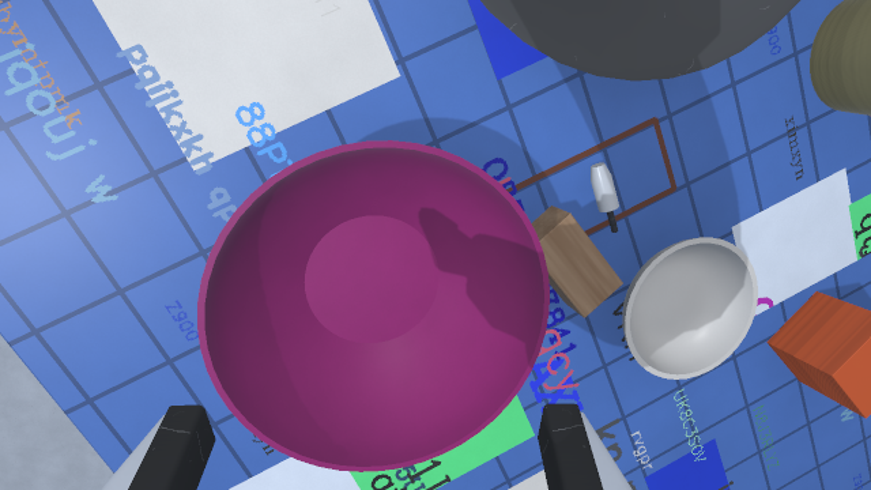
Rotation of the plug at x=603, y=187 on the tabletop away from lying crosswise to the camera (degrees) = 70
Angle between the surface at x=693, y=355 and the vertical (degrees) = 35
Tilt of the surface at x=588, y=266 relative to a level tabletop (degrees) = 0
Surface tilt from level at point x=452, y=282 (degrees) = 41
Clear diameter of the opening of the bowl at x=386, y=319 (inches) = 5.3
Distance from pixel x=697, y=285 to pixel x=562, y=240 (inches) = 4.1
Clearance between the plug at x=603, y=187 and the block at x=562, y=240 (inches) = 0.6
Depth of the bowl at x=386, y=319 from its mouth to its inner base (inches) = 1.9
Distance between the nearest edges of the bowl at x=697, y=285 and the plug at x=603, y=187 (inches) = 0.9
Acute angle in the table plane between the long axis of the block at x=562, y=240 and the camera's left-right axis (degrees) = 50
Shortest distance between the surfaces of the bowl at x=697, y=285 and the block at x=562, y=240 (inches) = 0.3
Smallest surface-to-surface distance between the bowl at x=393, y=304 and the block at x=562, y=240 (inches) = 0.7
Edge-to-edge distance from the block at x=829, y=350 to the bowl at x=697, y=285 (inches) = 1.7
